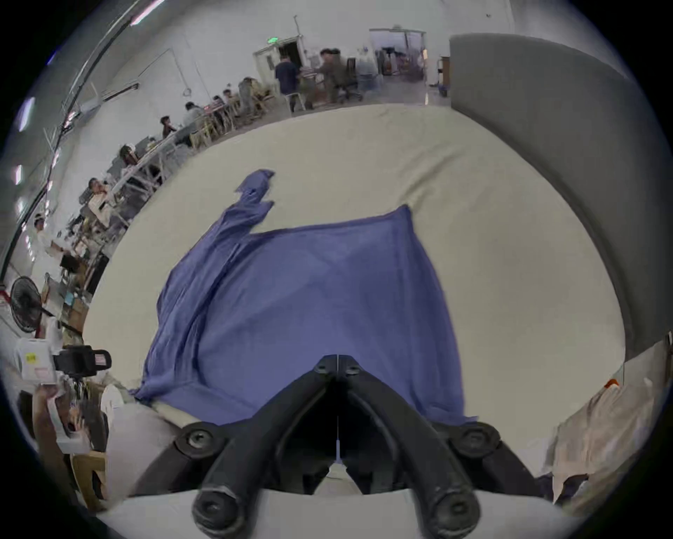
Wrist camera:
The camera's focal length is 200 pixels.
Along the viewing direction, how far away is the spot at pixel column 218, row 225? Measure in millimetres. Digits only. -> 435
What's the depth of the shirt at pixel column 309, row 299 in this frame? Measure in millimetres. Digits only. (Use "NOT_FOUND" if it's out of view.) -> 286
